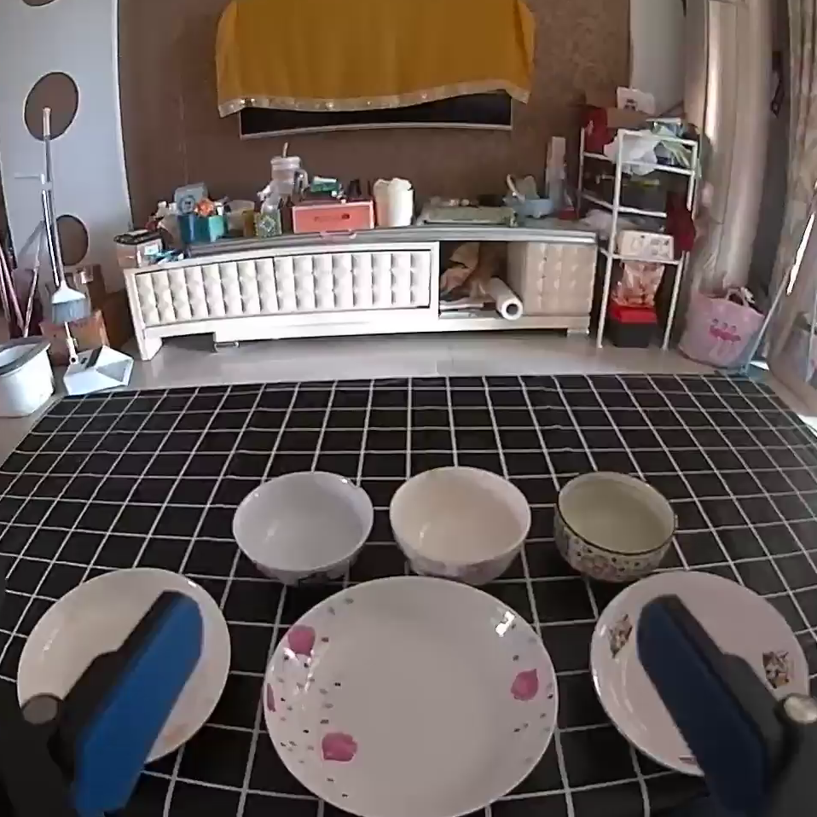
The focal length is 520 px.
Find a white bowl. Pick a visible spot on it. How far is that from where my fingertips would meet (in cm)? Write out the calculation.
Where the fingertips would meet: pixel (424, 590), depth ≈ 12.9 cm
White bowl: pixel (301, 524), depth ≈ 44.1 cm
Ahead = object depth − fingertip depth = 44.1 − 12.9 = 31.2 cm
Right of the fingertips ≈ -10.4 cm
Down from the fingertips ≈ 3.1 cm
Straight-line distance = √(ahead² + right² + down²) = √(31.2² + (-10.4)² + 3.1²) = 33.0 cm
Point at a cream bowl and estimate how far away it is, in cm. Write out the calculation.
Location: (460, 524)
Opposite edges: (390, 508), (525, 537)
Span in pixels = √((525 − 390)² + (537 − 508)²) = 138 px
Physical span ≈ 11.0 cm
Distance = focal length × physical span / span in pixels = 520 × 11.0 / 138 = 41.4 cm
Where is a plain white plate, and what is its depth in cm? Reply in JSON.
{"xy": [75, 634], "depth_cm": 32.8}
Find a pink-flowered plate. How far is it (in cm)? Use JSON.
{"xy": [408, 690], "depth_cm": 33.0}
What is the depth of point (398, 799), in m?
0.260
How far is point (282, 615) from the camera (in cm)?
39.0
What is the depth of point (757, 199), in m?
1.538
